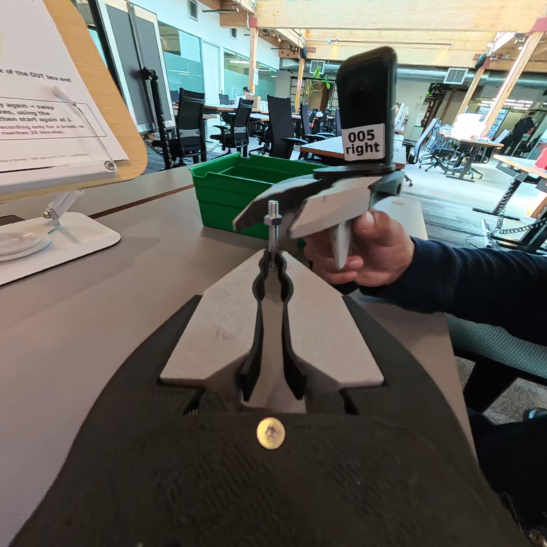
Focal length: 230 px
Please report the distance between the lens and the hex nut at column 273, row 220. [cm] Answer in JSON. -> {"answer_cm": 13.2}
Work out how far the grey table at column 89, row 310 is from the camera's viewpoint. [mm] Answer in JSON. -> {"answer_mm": 249}
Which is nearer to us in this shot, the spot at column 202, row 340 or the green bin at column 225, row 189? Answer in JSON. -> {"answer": "spot at column 202, row 340"}
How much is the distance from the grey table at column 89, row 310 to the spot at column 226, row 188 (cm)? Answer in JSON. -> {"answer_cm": 24.9}
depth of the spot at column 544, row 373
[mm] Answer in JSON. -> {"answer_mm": 325}
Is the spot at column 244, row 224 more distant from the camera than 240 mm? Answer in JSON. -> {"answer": false}
